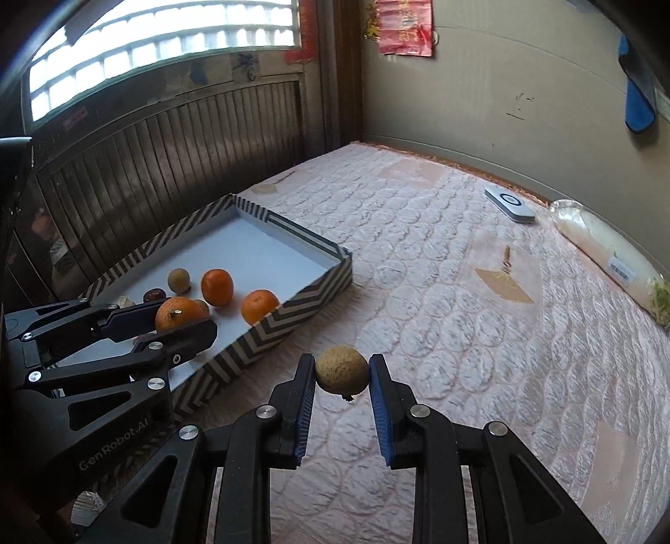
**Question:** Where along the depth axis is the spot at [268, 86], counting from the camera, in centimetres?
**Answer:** 43.5 cm.

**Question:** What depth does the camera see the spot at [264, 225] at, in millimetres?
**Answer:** 297 mm.

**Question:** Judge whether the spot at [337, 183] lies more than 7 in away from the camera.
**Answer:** Yes.

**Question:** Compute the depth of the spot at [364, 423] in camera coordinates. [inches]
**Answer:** 6.2 in.

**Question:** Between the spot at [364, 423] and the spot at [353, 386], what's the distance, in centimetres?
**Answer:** 6.9 cm.

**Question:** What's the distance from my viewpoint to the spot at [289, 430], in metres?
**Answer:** 0.072 m.

